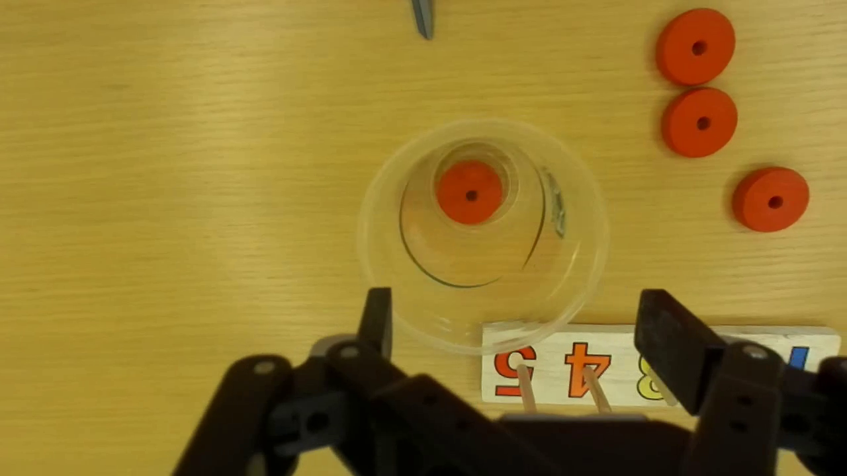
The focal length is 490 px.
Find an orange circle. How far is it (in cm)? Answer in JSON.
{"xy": [456, 186], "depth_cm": 25.4}
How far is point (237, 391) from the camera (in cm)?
10.0
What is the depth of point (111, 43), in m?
0.270
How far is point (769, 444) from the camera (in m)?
0.082
